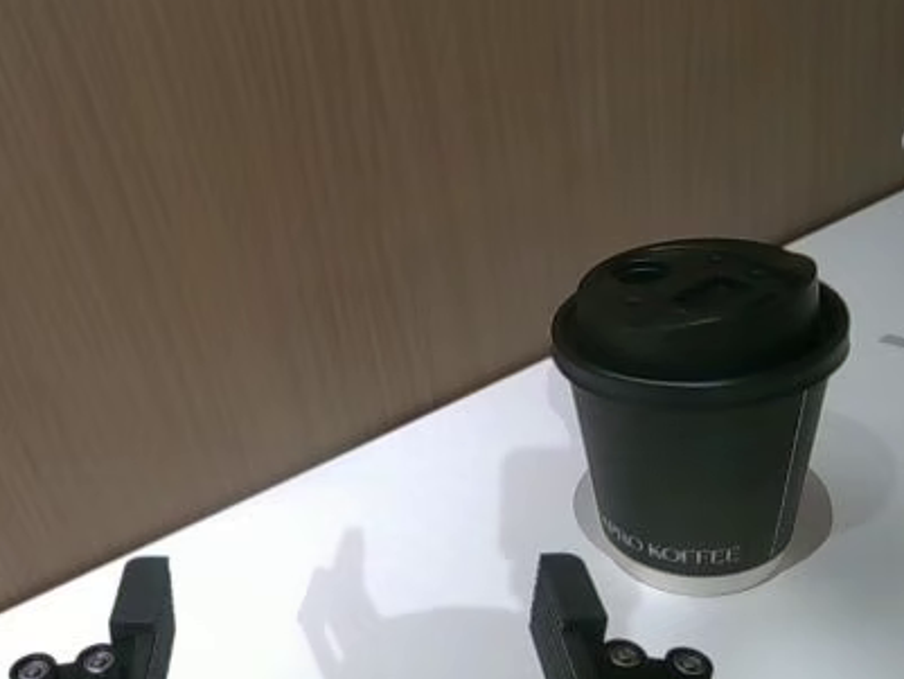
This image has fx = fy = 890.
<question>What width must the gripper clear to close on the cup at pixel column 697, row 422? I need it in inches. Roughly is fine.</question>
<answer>3 in.</answer>
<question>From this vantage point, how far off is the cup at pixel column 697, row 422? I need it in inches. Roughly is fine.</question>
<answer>10 in.</answer>
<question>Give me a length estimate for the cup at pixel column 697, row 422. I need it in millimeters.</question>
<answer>113 mm.</answer>
